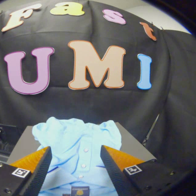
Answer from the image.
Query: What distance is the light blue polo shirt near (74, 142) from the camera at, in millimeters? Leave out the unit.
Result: 221
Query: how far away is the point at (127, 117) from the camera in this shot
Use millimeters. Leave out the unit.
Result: 691
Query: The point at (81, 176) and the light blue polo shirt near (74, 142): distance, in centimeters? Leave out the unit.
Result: 10
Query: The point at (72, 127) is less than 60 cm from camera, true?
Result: yes
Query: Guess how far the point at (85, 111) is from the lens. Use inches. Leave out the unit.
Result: 23
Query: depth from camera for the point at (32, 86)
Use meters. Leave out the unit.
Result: 0.46
